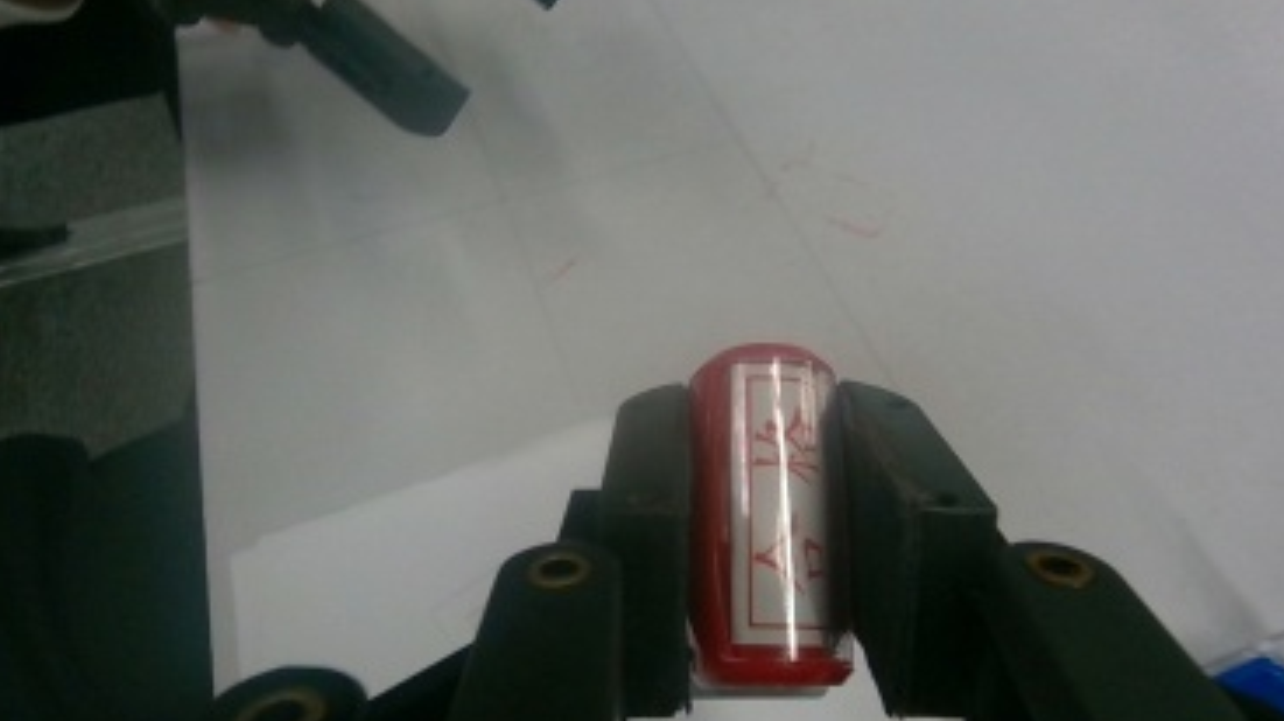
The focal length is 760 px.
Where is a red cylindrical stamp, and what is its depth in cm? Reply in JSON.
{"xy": [764, 533], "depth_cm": 9.1}
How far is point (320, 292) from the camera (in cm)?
24.7
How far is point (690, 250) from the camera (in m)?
0.259
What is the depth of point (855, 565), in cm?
8.9
